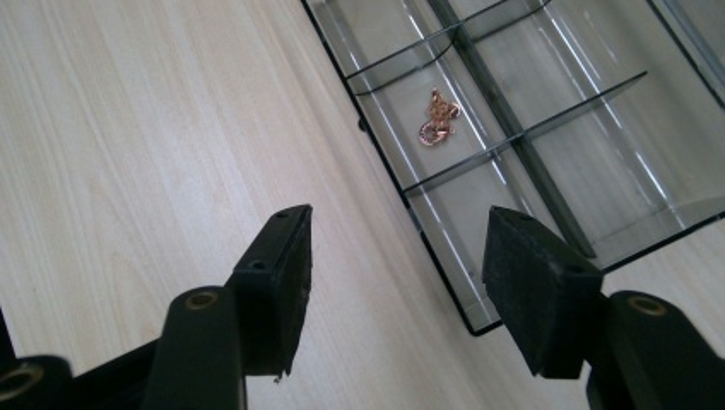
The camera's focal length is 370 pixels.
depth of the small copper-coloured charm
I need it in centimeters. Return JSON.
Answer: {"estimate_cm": 19.0}
